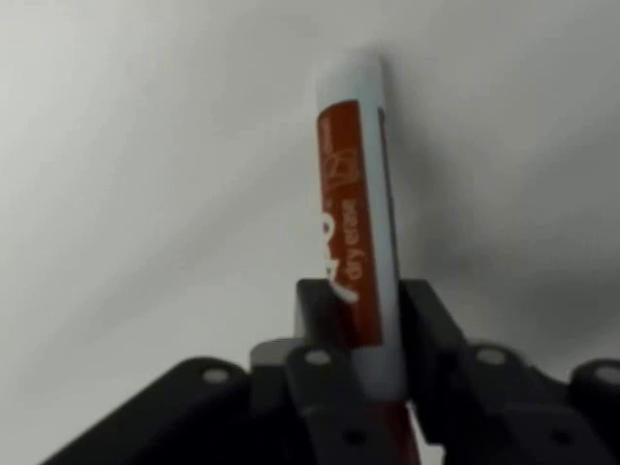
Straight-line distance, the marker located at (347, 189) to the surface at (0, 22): 0.115 m.
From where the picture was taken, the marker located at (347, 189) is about 0.171 m away.
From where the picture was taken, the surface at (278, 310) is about 0.219 m away.
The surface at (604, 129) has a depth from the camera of 0.210 m.
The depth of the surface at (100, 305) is 0.218 m.
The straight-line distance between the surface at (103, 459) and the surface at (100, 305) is 0.128 m.
